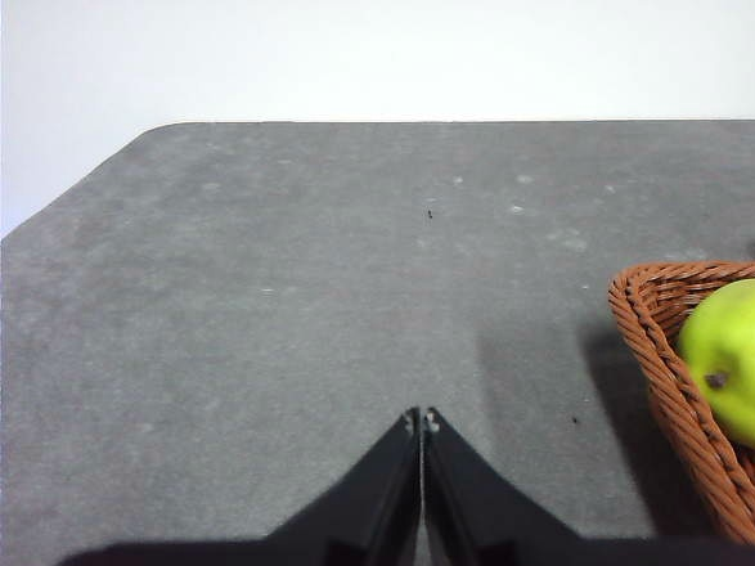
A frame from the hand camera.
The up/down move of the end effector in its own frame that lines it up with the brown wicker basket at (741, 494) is 52 mm down.
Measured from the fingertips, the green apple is 166 mm away.
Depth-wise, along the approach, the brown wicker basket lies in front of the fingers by 52 mm.
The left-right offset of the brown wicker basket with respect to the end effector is 103 mm to the right.
